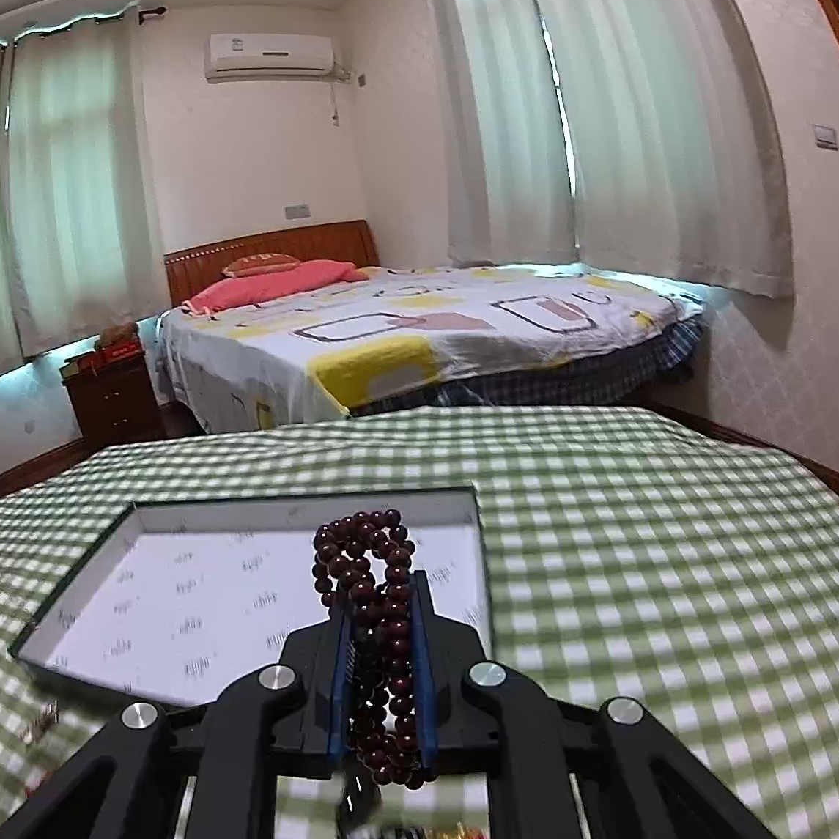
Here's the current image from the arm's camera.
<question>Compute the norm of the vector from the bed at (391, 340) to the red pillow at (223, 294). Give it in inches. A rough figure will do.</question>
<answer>roughly 65 inches</answer>
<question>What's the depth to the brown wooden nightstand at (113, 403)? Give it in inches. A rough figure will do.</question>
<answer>roughly 76 inches</answer>
